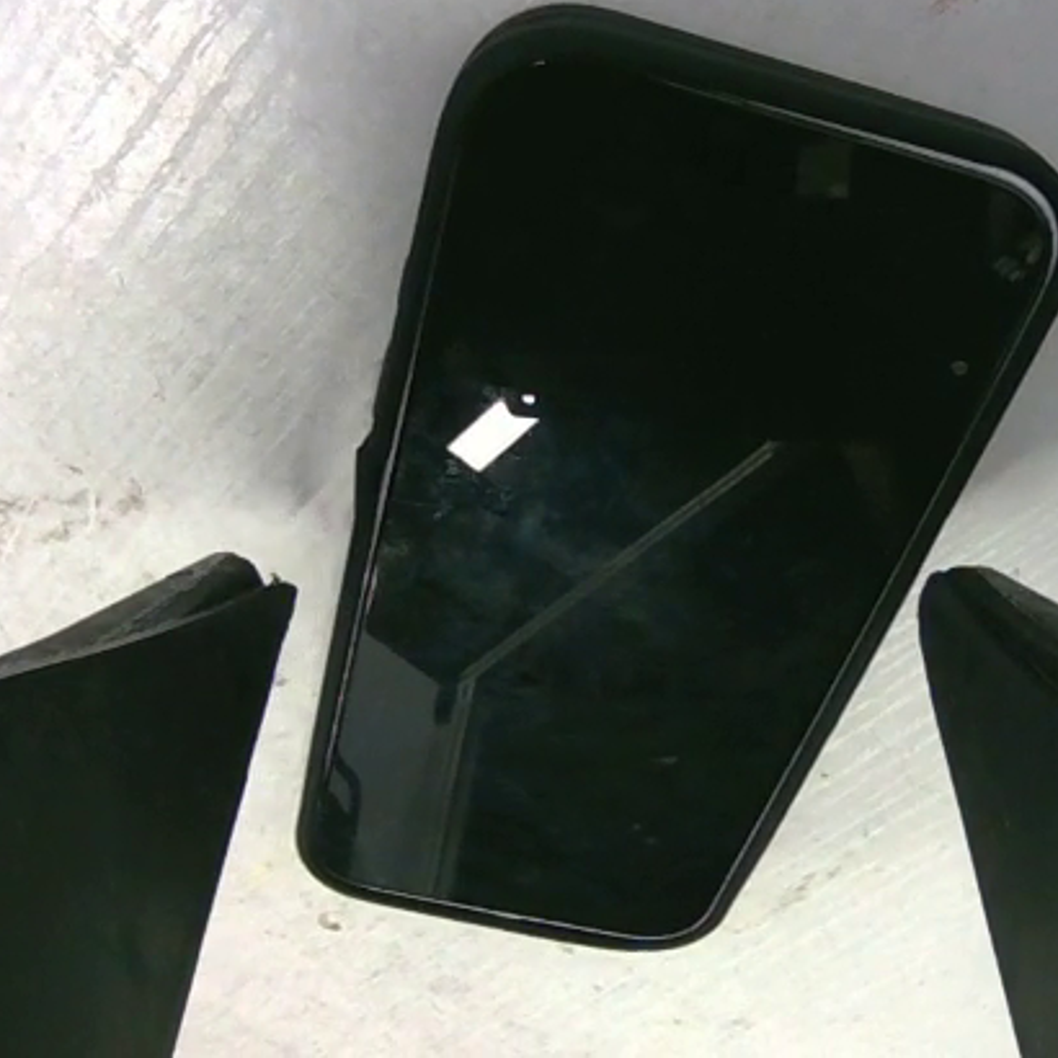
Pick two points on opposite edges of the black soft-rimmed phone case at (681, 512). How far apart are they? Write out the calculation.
Actual span ≈ 7.7 cm
Edge pixels: (372, 421), (911, 581)
Apparent span = sqrt((911 - 372)^2 + (581 - 421)^2) = 562 px
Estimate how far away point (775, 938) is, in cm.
21.9
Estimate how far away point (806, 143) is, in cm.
12.4
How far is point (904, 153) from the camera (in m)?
0.125
